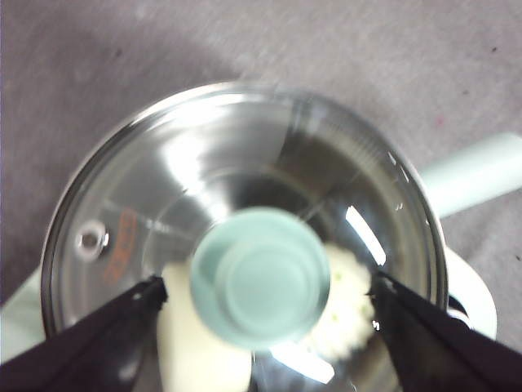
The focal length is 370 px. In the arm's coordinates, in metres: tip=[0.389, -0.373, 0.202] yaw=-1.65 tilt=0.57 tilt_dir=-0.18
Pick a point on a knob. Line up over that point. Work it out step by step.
Knob: at (261, 278)
Where the gripper would land: (270, 285)
Gap right in the image ≈ -0.004 m
Gap up in the image ≈ 0.003 m
Image right, in the arm's axes = (cos(yaw), sin(yaw)) = (cos(-1.65), sin(-1.65)) = (-0.079, -0.997)
Image up, in the arm's axes = (-sin(yaw), cos(yaw)) = (0.997, -0.079)
Move = gap right × image right + gap up × image up = -0.004 × (-0.079, -0.997) + 0.003 × (0.997, -0.079) = (0.003, 0.004) m
Goal = tip + move = (0.389, -0.373) + (0.003, 0.004) = (0.392, -0.369) m
Distance to move = √(0.003² + 0.004²) = 0.005 m
Lined up before the move (within 0.02 m)? 0.005 < 0.02, so yes
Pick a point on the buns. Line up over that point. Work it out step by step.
Buns: at (347, 303)
Where the gripper would land: (270, 285)
Gap right in the image ≈ 0.039 m
Gap up in the image ≈ -0.009 m
Image right, in the arm's axes = (cos(yaw), sin(yaw)) = (cos(-1.65), sin(-1.65)) = (-0.079, -0.997)
Image up, in the arm's axes = (-sin(yaw), cos(yaw)) = (0.997, -0.079)
Move = gap right × image right + gap up × image up = 0.039 × (-0.079, -0.997) + (-0.009) × (0.997, -0.079) = (-0.012, -0.038) m
Goal = tip + move = (0.389, -0.373) + (-0.012, -0.038) = (0.377, -0.411) m
Distance to move = √((-0.012)² + (-0.038)²) = 0.040 m
Lined up before the move (within 0.02 m)? 0.040 ≥ 0.02, so no
